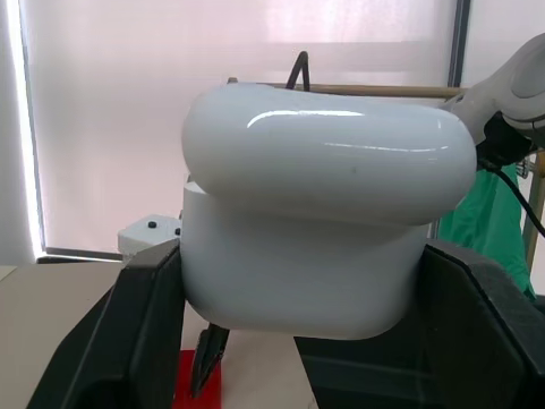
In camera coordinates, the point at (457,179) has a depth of 3.0 in.
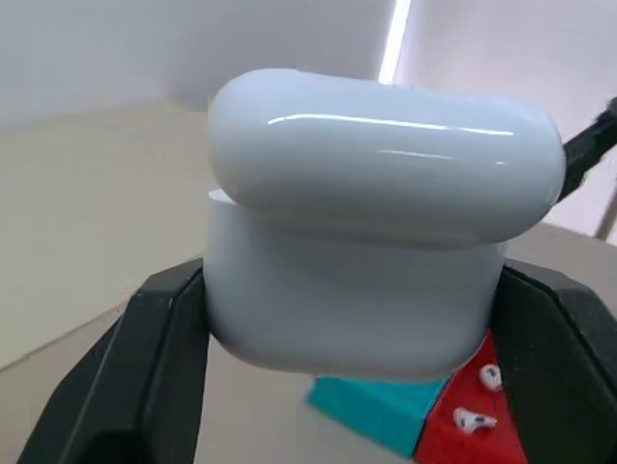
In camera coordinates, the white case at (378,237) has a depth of 3.2 in.
